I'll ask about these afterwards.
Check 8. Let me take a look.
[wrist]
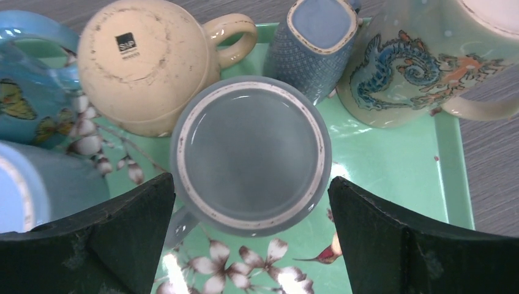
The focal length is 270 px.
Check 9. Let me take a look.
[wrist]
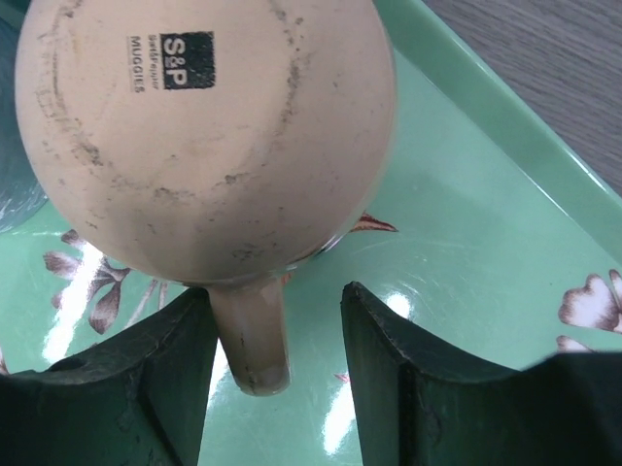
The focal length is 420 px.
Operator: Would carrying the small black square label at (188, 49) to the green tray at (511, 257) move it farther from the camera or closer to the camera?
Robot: Farther
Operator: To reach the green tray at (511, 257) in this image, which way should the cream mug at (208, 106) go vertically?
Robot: Down
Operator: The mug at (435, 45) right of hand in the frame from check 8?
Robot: Yes
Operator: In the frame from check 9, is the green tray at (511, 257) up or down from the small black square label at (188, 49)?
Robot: Down
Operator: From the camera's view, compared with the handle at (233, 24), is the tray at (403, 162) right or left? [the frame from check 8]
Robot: Right
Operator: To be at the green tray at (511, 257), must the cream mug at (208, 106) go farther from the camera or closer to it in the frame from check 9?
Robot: Farther
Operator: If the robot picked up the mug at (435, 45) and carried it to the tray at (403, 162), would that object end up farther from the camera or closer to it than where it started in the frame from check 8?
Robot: Farther
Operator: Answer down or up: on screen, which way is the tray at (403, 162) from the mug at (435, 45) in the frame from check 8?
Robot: Down
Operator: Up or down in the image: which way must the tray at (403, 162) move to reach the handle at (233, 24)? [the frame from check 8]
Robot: Up
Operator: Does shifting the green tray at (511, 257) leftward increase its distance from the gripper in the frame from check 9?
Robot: No
